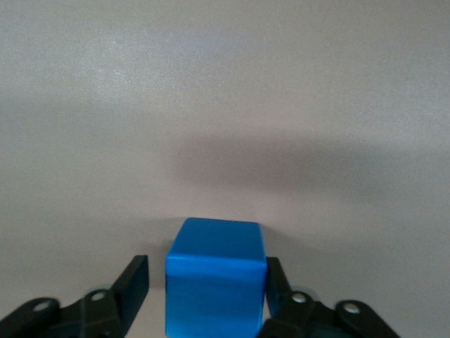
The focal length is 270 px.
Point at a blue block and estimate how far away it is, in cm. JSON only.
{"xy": [216, 267], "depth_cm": 13.0}
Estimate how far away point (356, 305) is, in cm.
10.2
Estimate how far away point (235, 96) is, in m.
0.16
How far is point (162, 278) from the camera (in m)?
0.18
